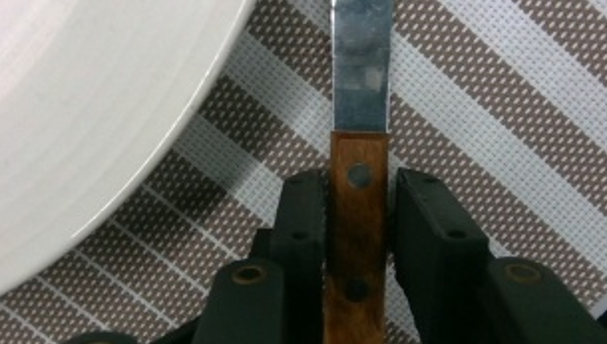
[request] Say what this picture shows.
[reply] A black gripper is at the handle of a metal-bladed utensil, over a striped woven surface beside a white plate.
[request] Which one is more distant from the lens: the spot at (428,323) or the spot at (526,104)? Return JSON.
[reply] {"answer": "spot at (526,104)"}
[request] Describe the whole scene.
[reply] Two black gripper jaws sit on either side of the brown handle of a utensil with a flat metal blade pointing toward the top of the view. A white plate is partly visible on the left. Underneath is a woven surface with brown and whitish diagonal stripes.
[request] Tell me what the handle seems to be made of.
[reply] The handle seems to be made of wood.
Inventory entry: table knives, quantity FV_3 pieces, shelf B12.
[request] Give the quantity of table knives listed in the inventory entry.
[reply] The quantity listed is FV_3 pieces.
